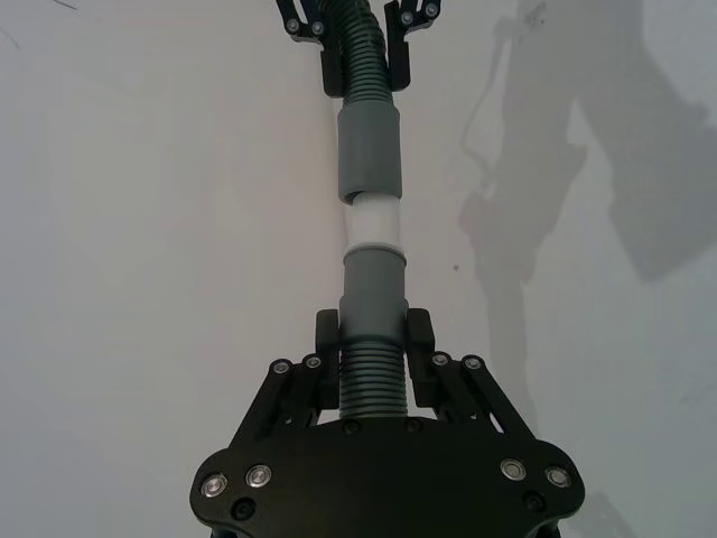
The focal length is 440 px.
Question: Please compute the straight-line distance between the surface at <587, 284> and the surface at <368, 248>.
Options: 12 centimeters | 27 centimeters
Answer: 12 centimeters

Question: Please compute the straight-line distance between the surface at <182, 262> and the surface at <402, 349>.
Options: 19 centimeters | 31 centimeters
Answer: 31 centimeters

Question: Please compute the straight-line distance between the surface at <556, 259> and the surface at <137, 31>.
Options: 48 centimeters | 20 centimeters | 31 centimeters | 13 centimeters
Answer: 48 centimeters

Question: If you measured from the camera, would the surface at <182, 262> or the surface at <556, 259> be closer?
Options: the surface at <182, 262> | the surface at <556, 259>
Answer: the surface at <556, 259>

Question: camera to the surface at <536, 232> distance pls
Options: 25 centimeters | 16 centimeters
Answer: 25 centimeters

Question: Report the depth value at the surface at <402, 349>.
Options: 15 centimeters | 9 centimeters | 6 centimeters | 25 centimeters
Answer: 15 centimeters

